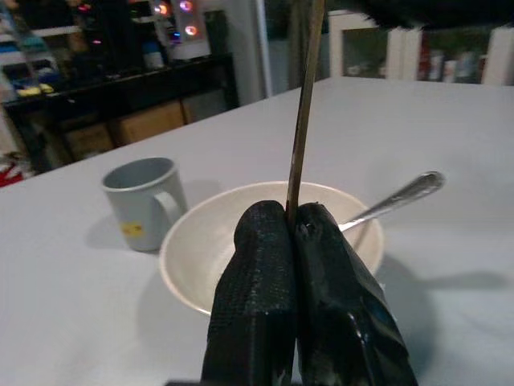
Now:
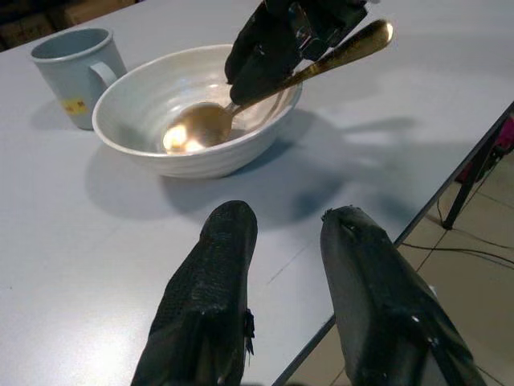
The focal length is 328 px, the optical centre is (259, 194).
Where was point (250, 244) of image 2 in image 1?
on the gripper
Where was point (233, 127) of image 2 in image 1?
hidden
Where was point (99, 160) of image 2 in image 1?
[148, 292]
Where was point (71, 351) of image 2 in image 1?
out of view
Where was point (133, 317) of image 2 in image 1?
out of view
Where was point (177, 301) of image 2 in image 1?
on the gripper
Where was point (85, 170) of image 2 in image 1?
[133, 304]
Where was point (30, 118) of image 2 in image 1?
[84, 235]
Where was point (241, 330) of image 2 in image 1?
on the gripper
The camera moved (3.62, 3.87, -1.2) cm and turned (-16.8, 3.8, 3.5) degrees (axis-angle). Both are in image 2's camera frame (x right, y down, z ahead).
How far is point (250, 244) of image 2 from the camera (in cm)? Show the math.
Match in image 1: it moves with the camera, so can't triangulate
Estimated depth ≈ 8.1 cm
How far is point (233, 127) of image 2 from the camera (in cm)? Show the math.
Match in image 1: hidden, so can't triangulate
Estimated depth ≈ 29.4 cm
